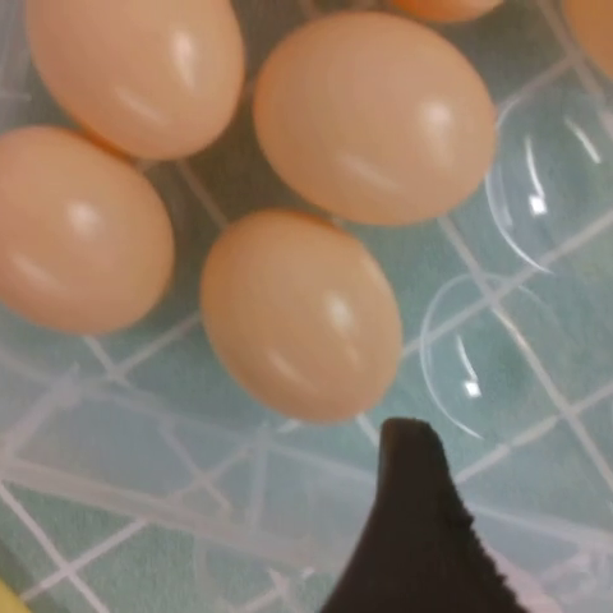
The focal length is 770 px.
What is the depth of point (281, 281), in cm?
16.9
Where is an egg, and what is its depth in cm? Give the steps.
Pixel: (300, 309)
Opposite edges: (250, 215), (352, 417)
Size in the image = sqrt((352 - 250)^2 + (417 - 215)^2) = 226 px
Actual size: about 5.2 cm
Depth = focal length * actual size / size in the image = 770 * 5.2 / 226 = 17.7 cm
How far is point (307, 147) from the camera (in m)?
0.159
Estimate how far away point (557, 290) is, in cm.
20.8
